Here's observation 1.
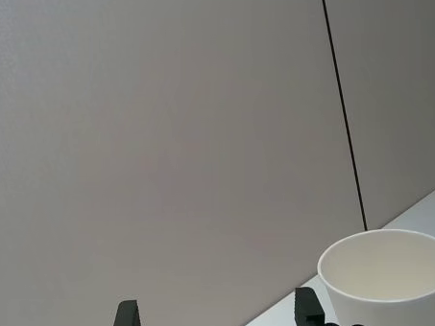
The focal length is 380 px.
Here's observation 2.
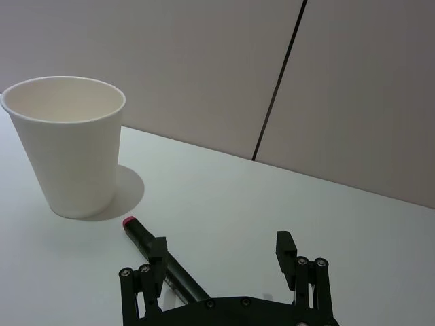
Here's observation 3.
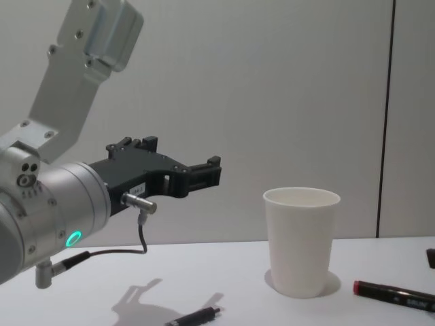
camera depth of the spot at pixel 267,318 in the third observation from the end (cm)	40
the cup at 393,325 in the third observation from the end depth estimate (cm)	24
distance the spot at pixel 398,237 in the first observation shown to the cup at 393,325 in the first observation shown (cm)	7
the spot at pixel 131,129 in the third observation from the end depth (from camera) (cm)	32
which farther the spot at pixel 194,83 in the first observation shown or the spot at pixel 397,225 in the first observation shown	spot at pixel 397,225 in the first observation shown
